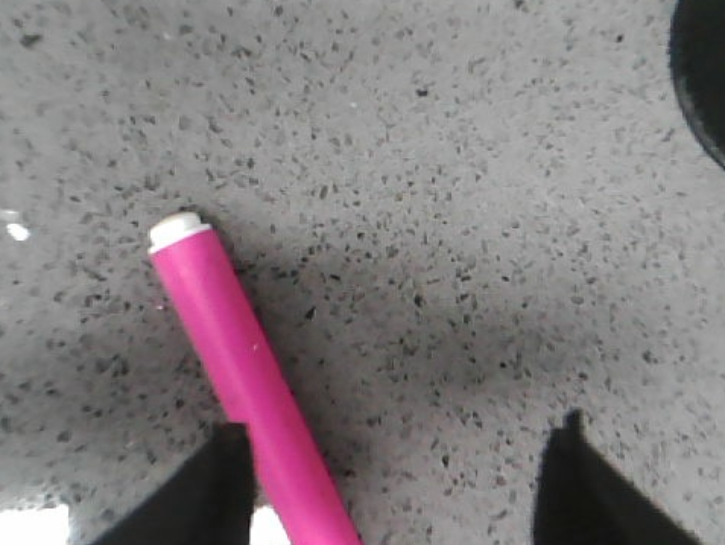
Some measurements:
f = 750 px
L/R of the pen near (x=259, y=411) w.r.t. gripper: left
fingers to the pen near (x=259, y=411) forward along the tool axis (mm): 57
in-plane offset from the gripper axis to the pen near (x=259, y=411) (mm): left: 33, then down: 22
